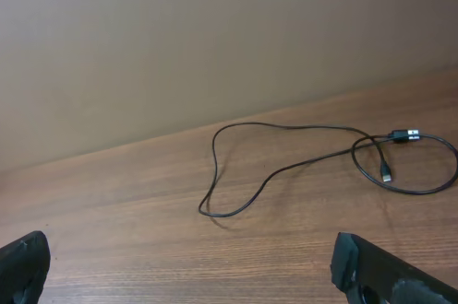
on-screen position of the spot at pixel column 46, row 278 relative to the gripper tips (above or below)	Below.
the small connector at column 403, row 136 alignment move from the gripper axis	Right: 10.6 inches, then down: 3.5 inches.
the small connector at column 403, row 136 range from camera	15.2 inches.
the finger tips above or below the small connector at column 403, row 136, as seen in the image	Below.
